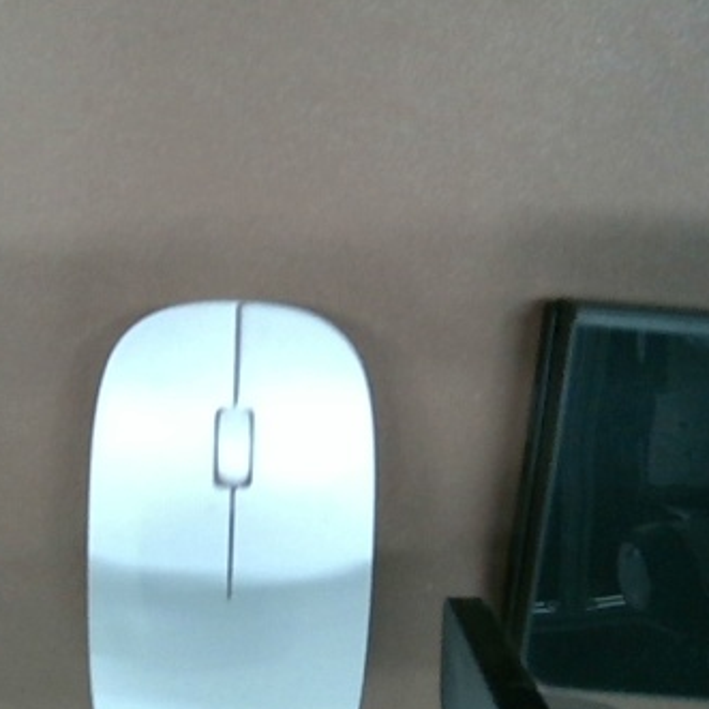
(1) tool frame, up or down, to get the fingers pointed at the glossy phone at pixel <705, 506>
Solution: You'd move up.
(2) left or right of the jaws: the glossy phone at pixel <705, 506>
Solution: Right for the glossy phone at pixel <705, 506>.
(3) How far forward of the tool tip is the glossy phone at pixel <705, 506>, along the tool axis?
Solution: Looks like 6 mm.
